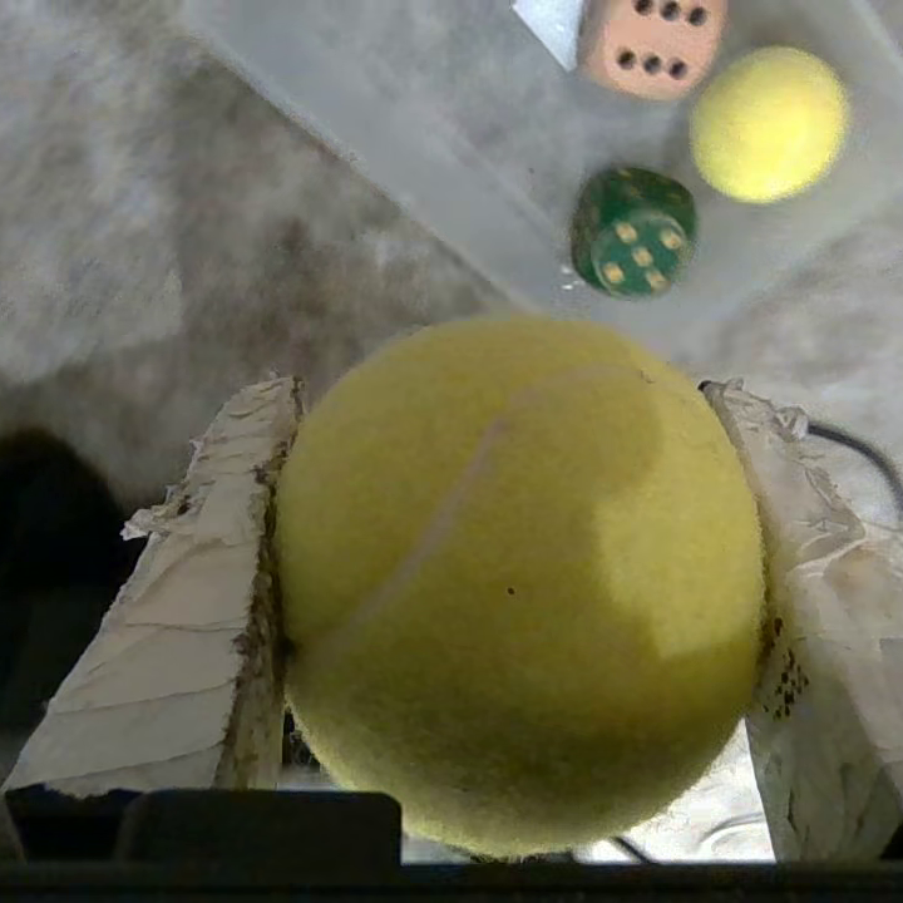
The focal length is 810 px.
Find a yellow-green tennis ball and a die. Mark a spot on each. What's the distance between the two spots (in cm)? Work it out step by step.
Yellow-green tennis ball: pixel (773, 104), depth ≈ 35.2 cm
Die: pixel (650, 39), depth ≈ 33.6 cm
Gap across the image ≈ 6.2 cm
Depth gap = 35.2 - 33.6 = 1.6 cm
Straight-line distance = √(gap across the image² + depth gap²) = √(6.2² + 1.6²) = 6.4 cm
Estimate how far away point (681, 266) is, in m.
0.406
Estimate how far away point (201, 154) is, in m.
0.418
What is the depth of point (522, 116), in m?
0.407
